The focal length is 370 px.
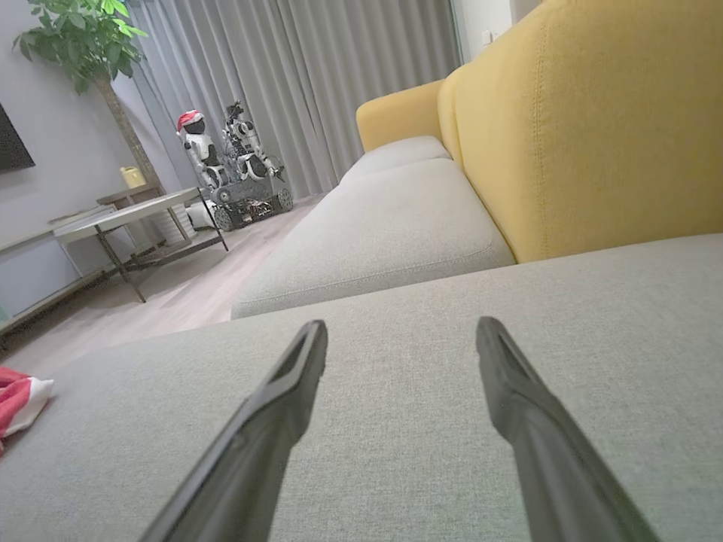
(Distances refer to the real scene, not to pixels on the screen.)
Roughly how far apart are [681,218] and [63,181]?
11.779 feet

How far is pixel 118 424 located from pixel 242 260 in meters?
2.100

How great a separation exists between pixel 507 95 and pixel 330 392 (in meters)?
0.508

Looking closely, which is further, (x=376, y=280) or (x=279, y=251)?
(x=279, y=251)

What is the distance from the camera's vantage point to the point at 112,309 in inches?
86.66

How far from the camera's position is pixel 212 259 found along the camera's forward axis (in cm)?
262.4

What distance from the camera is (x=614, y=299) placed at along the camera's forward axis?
31.9 centimetres

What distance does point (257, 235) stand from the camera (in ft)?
9.599

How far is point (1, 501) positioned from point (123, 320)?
1.865 m

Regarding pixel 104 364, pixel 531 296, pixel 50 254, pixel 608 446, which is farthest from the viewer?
pixel 50 254

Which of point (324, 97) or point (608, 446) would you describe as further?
point (324, 97)

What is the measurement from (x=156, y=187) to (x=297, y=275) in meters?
3.002

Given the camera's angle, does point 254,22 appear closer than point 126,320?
No

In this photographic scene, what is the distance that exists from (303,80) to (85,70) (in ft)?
5.514

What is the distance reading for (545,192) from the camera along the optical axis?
0.528 m

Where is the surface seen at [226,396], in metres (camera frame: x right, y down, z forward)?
(-0.128, 0.120, 0.357)

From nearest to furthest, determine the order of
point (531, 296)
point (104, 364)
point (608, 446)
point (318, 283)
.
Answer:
point (608, 446)
point (531, 296)
point (104, 364)
point (318, 283)

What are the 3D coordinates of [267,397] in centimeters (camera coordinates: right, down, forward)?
(-2.0, 2.7, 7.9)

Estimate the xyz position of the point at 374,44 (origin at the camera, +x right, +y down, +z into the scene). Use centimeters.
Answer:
(12.4, -201.5, 343.8)

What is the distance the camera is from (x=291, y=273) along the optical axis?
2.440ft

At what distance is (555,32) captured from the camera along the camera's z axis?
1.518 ft

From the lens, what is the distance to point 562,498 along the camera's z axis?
55 mm

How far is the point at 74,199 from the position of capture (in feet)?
9.683
